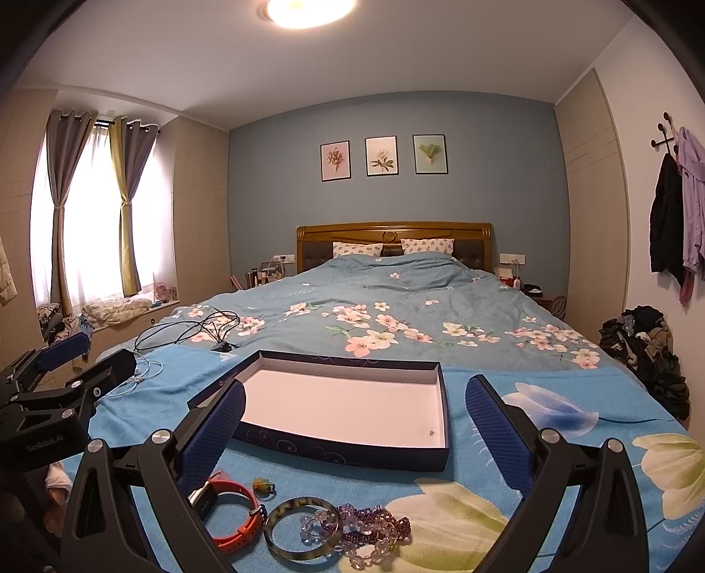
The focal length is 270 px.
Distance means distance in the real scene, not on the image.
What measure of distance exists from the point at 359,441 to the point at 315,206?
8.245 feet

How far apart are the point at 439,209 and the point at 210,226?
7.563 feet

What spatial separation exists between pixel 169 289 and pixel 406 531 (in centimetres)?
276.2

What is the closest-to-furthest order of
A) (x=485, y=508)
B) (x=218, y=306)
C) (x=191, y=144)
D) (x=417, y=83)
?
(x=485, y=508) → (x=218, y=306) → (x=417, y=83) → (x=191, y=144)

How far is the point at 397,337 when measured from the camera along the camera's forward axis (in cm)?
71.9

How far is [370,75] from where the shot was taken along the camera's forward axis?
1.72 m

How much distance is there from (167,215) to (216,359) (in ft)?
7.76

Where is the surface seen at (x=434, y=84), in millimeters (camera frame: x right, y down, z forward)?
(740, -2034, 1799)

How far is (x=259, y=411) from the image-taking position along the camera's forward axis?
31.4cm

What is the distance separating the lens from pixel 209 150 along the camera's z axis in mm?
2283

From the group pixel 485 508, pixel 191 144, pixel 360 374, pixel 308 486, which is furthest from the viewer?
pixel 191 144

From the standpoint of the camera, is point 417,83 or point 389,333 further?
point 417,83

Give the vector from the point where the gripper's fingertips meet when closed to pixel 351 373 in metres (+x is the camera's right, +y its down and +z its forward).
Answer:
(-0.005, 0.068, 0.273)

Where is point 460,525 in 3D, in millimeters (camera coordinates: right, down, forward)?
(82, 171, 146)

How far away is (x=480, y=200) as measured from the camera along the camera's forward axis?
2069 mm

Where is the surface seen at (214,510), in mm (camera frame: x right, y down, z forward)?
(-119, 176, 158)

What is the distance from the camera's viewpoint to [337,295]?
3.689 ft

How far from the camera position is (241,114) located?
2.19 m

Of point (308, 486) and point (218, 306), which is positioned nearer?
point (308, 486)

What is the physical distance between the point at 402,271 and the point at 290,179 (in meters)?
1.54

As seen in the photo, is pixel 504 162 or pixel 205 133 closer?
pixel 504 162

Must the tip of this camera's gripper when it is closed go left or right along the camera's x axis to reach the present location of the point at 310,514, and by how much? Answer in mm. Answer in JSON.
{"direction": "left", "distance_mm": 37}

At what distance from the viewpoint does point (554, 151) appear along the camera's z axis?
170.9cm

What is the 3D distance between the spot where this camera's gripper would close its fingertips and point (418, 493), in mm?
149

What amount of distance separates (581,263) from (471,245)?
106.7cm

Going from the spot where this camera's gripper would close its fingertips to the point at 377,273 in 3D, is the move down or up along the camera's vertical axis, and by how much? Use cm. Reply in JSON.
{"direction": "up", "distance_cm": 25.7}

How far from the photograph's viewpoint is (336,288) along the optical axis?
50.86 inches
